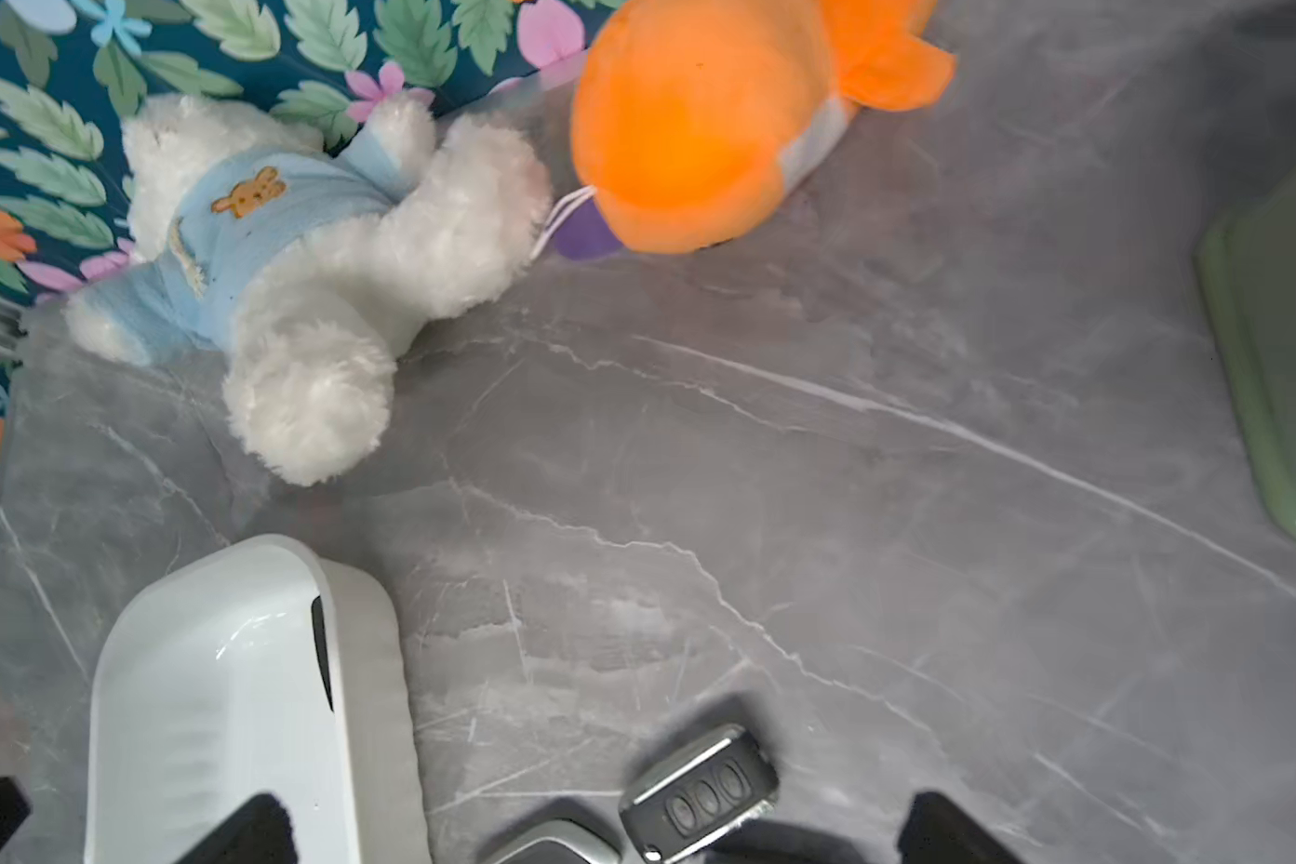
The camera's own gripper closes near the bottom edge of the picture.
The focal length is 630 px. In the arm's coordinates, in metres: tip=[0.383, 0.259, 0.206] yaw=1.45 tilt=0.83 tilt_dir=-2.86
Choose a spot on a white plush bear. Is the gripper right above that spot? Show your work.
White plush bear: at (305, 256)
Going straight down, the gripper lands at: (748, 732)
Error right in the image ≈ -0.197 m
Error up in the image ≈ 0.211 m
Image right, in the arm's axes = (cos(yaw), sin(yaw)) = (cos(1.45), sin(1.45)) = (0.121, 0.993)
Image up, in the arm's axes = (-sin(yaw), cos(yaw)) = (-0.993, 0.121)
Move = error right × image right + error up × image up = -0.197 × (0.121, 0.993) + 0.211 × (-0.993, 0.121) = (-0.233, -0.170) m
New position = tip + move = (0.383, 0.259) + (-0.233, -0.170) = (0.150, 0.089) m
Length of the move = √((-0.233)² + (-0.170)²) = 0.288 m
Lined up (within 0.02 m)? 0.288 ≥ 0.02, so no
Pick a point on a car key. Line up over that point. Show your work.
Car key: at (709, 786)
Going straight down, the gripper lands at: (748, 732)
Error right in the image ≈ -0.018 m
Error up in the image ≈ -0.021 m
Image right, in the arm's axes = (cos(yaw), sin(yaw)) = (cos(1.45), sin(1.45)) = (0.121, 0.993)
Image up, in the arm's axes = (-sin(yaw), cos(yaw)) = (-0.993, 0.121)
Move = error right × image right + error up × image up = -0.018 × (0.121, 0.993) + (-0.021) × (-0.993, 0.121) = (0.019, -0.020) m
New position = tip + move = (0.383, 0.259) + (0.019, -0.020) = (0.402, 0.239) m
Length of the move = √(0.019² + (-0.020)²) = 0.028 m
Lined up already (within 0.02 m)? 0.028 ≥ 0.02, so no
